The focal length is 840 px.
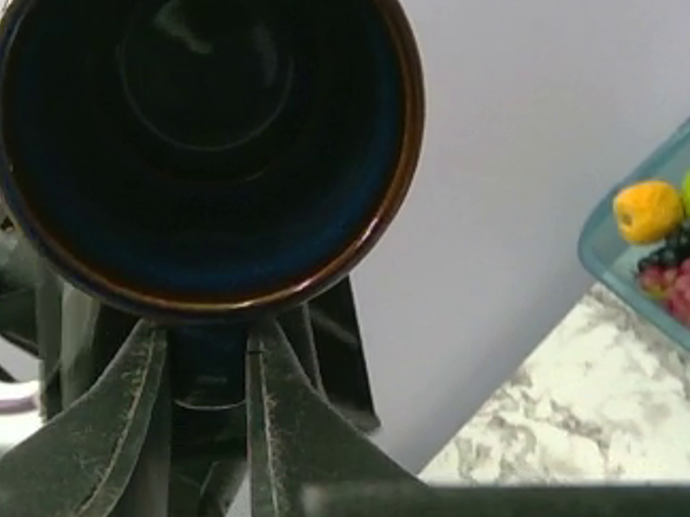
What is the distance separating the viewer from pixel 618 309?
34.52 inches

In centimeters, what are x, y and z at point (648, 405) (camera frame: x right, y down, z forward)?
(25.9, 12.6, 75.7)

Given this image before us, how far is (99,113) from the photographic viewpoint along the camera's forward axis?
0.15 m

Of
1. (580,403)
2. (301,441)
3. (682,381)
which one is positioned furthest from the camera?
(580,403)

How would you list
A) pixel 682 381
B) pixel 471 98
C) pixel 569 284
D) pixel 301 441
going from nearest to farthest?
pixel 301 441 < pixel 682 381 < pixel 471 98 < pixel 569 284

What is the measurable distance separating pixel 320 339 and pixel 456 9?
0.72 metres

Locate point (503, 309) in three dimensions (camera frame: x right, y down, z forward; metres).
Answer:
(0.172, 0.055, 0.950)

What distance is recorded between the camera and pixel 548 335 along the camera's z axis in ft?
3.08

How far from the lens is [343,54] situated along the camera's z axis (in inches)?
5.79

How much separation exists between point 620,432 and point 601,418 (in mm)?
31

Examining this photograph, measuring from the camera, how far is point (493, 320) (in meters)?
0.95

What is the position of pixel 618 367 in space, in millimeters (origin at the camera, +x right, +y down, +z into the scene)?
(253, 101, 819)

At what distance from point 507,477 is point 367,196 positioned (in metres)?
0.73

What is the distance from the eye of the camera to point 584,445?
77.7 cm

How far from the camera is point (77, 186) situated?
141 mm

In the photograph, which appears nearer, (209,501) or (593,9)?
(209,501)

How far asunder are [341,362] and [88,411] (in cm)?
12.6

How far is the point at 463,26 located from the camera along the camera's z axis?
87.6 centimetres

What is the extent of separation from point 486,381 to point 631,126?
32.3cm

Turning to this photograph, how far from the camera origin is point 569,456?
0.78 meters

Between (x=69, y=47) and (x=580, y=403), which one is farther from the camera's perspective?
(x=580, y=403)

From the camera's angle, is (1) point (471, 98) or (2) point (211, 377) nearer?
(2) point (211, 377)

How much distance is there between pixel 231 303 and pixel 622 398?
0.71 m
